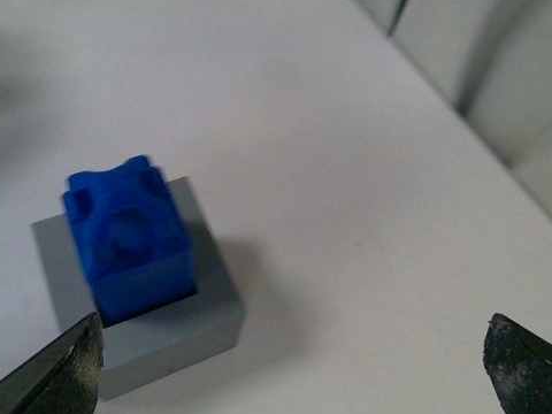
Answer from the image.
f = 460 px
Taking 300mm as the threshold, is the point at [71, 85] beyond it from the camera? Yes
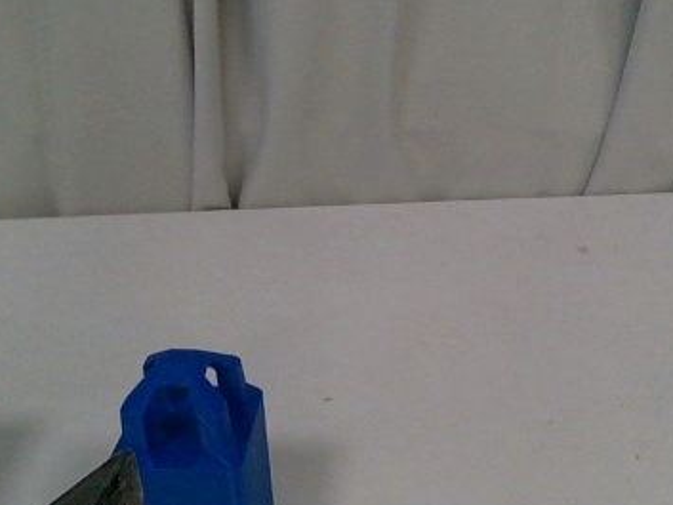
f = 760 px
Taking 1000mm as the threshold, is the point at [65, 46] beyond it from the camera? No
